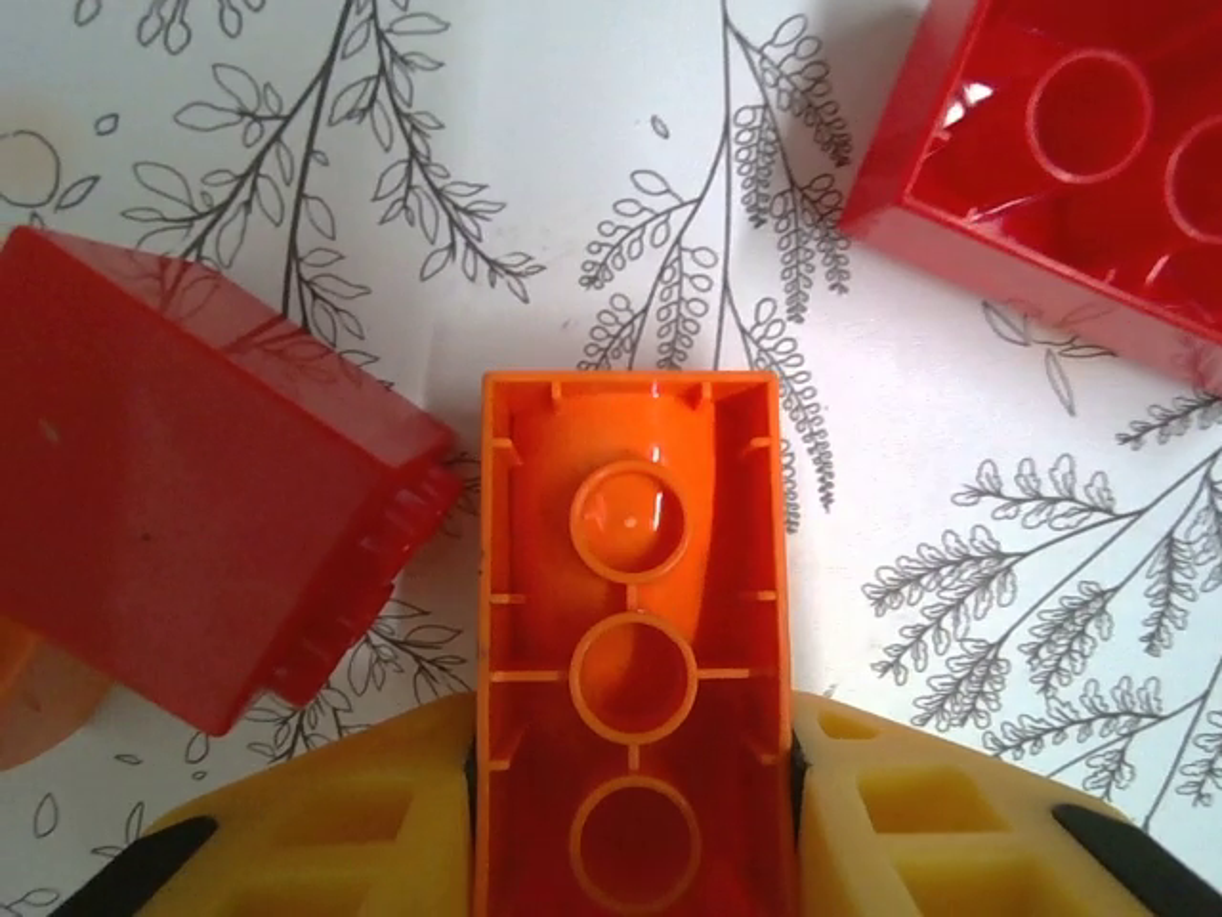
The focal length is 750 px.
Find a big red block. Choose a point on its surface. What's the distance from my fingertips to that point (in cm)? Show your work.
Where the fingertips would meet: at (631, 732), depth ≈ 9.4 cm
Big red block: at (191, 499), depth ≈ 6.6 cm
Forward = object depth − fingertip depth = 6.6 − 9.4 = -2.8 cm
Right of the fingertips ≈ -4.0 cm
Down from the fingertips ≈ -3.1 cm
Distance = √(forward² + right² + down²) = √((-2.8)² + (-4.0)² + (-3.1)²) = 5.8 cm
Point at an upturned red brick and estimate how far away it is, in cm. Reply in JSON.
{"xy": [1068, 153], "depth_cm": 8.0}
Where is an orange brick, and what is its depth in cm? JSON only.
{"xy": [632, 669], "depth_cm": 7.8}
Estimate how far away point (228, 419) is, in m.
0.065
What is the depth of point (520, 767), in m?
0.078
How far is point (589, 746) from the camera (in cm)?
7.8
